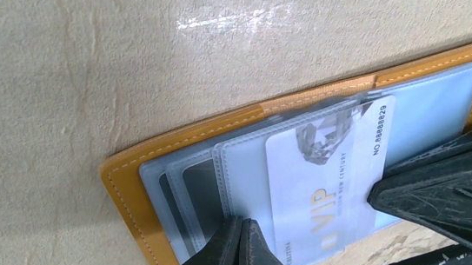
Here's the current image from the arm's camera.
Suppose the card holder located at (118, 170) moved straight down the image without any sideways drift. Would it end up in the right half of the frame? no
Swinging the camera to the left, is the card holder located at (118, 170) lost from view later or earlier than the middle of the current shot? later
